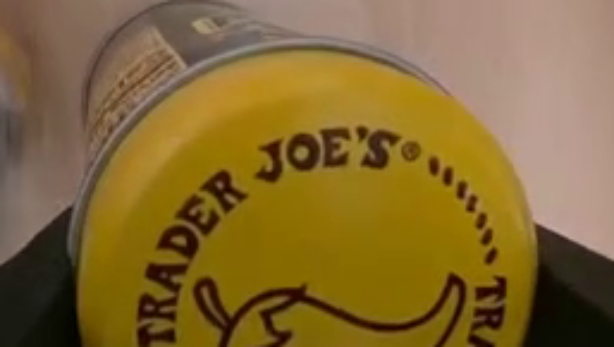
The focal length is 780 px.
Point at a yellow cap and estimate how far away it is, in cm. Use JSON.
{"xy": [307, 247], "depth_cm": 7.5}
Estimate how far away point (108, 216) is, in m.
0.075
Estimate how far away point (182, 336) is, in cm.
7.6
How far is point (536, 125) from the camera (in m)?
0.195
